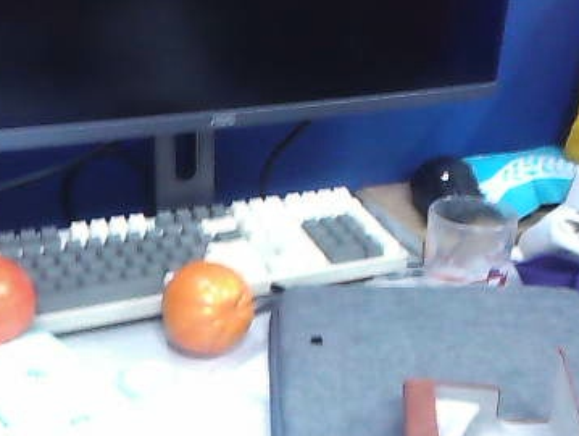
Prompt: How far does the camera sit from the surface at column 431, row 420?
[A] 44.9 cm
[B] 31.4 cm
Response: [A]

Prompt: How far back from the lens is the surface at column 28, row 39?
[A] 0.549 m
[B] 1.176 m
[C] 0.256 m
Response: [A]

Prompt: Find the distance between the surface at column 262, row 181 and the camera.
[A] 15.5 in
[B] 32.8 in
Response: [B]

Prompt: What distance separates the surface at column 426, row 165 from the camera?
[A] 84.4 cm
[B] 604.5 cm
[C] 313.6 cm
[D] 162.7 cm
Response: [A]

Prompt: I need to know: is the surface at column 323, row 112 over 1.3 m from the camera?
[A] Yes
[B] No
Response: [B]

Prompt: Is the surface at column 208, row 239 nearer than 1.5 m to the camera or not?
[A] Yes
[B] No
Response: [A]

